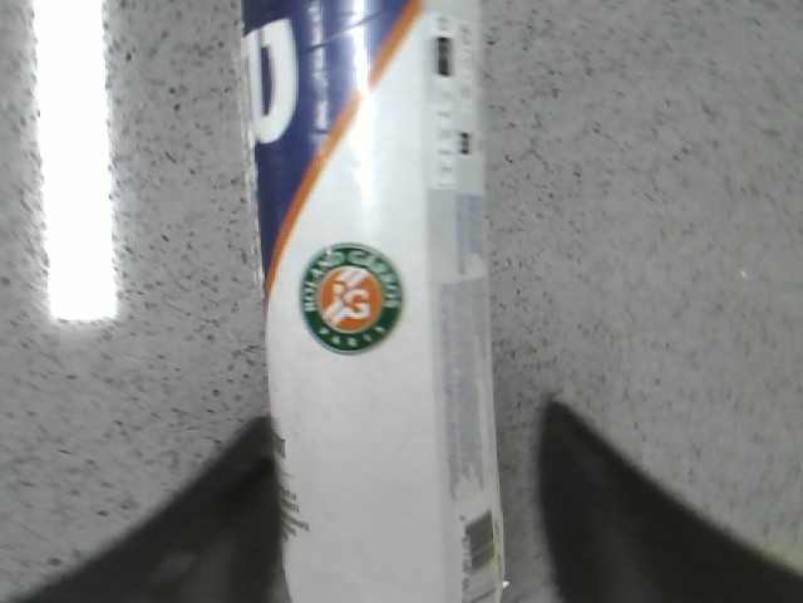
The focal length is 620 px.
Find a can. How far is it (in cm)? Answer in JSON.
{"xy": [417, 423], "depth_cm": 10.2}
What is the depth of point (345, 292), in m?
0.097
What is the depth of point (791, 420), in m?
0.312
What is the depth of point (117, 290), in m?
0.214
